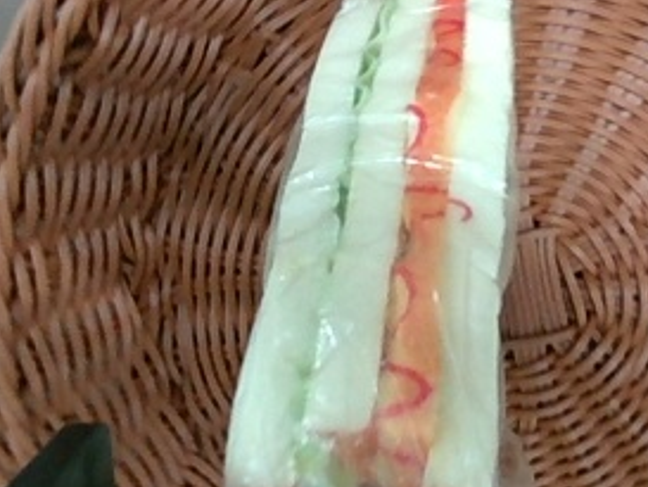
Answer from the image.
The surface at (435, 459) lies at roughly 17 centimetres from the camera.
The surface at (81, 274) lies at roughly 28 centimetres from the camera.
The surface at (549, 5) lies at roughly 26 centimetres from the camera.
The surface at (502, 58) lies at roughly 22 centimetres from the camera.
The surface at (183, 300) lies at roughly 29 centimetres from the camera.
The surface at (380, 193) lies at roughly 20 centimetres from the camera.
The surface at (435, 459) lies at a distance from the surface at (380, 193) of about 6 centimetres.
The camera is separated from the surface at (644, 36) by 25 centimetres.
